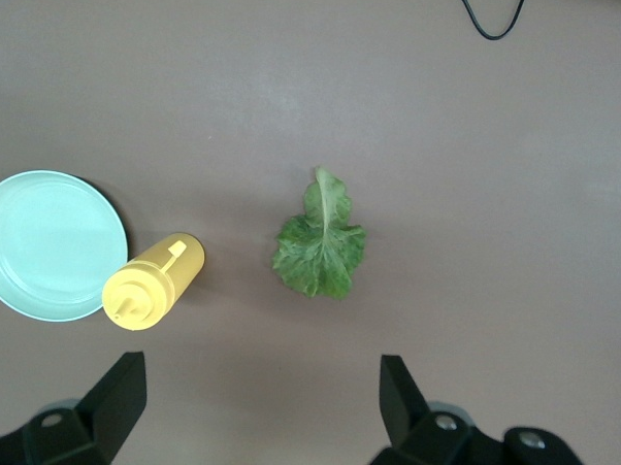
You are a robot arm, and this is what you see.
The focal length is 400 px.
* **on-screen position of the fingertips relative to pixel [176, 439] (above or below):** above
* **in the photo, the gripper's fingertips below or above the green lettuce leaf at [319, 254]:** below
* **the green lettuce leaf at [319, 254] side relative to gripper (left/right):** right
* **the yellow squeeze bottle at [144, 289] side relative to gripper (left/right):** left
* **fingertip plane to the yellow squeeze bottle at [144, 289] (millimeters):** 199
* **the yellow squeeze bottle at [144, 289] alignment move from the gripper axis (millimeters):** left 123, then down 27
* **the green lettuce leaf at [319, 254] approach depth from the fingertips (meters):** 0.35
